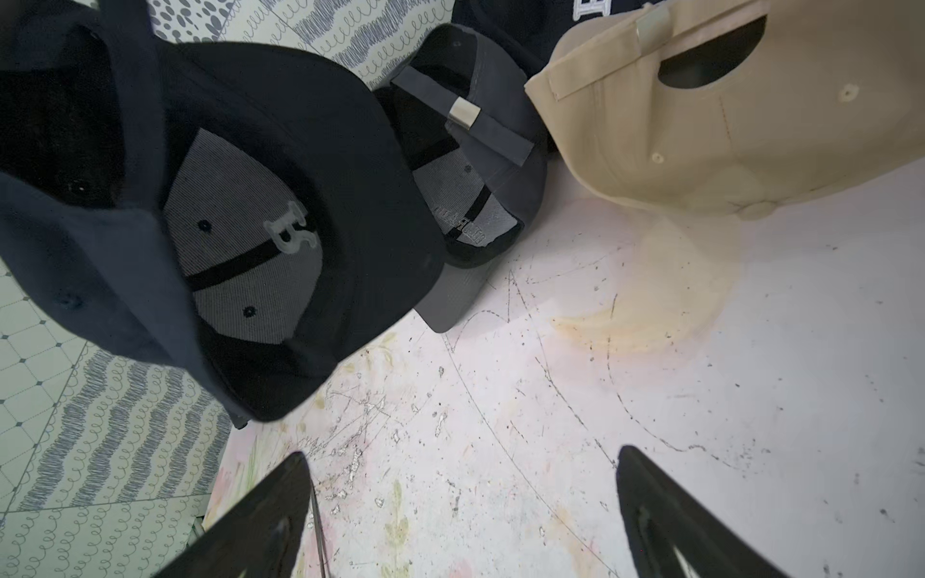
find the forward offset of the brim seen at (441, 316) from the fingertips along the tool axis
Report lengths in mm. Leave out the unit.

230

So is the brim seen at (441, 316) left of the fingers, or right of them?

left

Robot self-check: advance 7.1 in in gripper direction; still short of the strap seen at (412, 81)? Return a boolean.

true

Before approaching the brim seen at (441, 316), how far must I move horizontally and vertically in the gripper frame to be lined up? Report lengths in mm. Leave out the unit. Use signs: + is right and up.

-20, -95

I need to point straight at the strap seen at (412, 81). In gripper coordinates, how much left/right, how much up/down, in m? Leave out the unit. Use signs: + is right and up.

-0.039, 0.106

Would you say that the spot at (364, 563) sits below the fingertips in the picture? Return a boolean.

true

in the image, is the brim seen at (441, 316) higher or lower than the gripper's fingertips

higher

